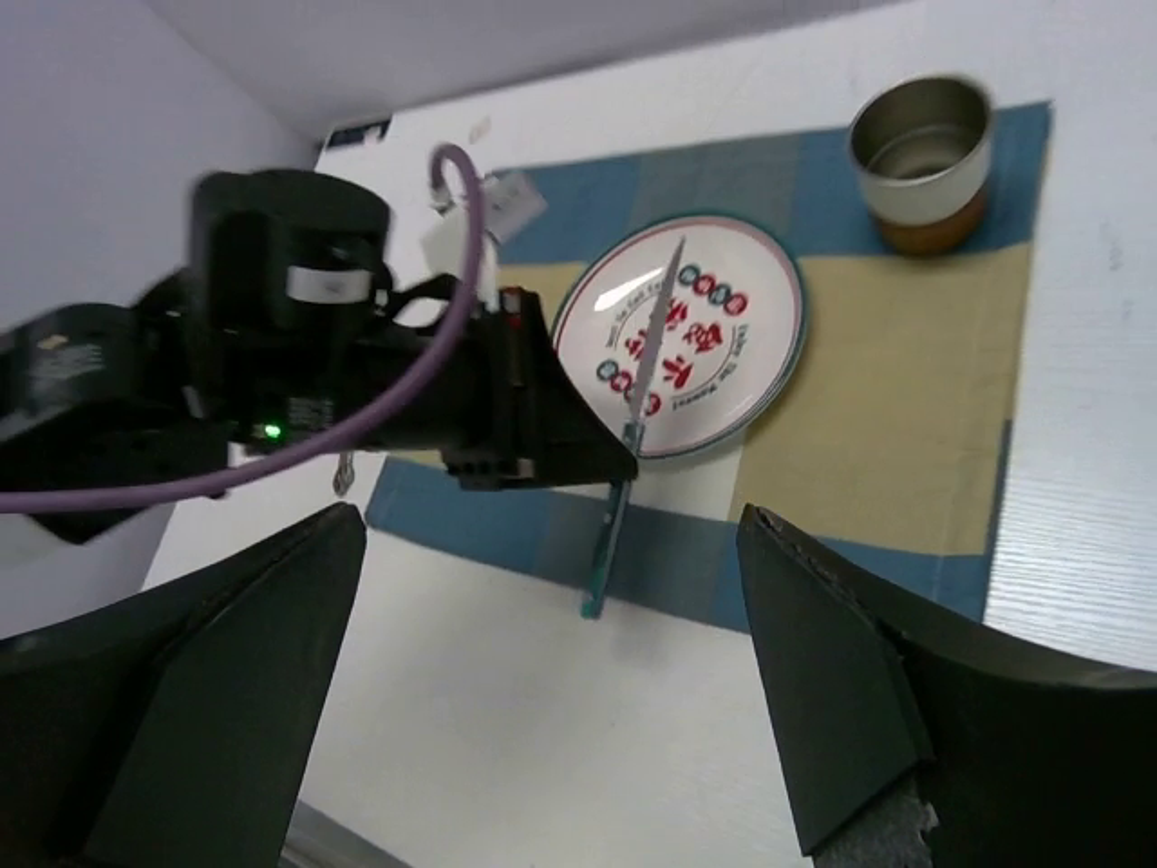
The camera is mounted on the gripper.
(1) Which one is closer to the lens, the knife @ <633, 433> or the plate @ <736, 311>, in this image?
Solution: the knife
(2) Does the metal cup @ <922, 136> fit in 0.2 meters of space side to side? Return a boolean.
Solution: true
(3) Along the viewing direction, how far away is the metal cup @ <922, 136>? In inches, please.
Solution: approximately 17.2 inches
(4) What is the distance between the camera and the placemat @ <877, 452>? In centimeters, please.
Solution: approximately 42.9 centimeters
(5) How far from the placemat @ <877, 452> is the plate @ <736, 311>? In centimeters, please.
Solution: approximately 14.6 centimeters
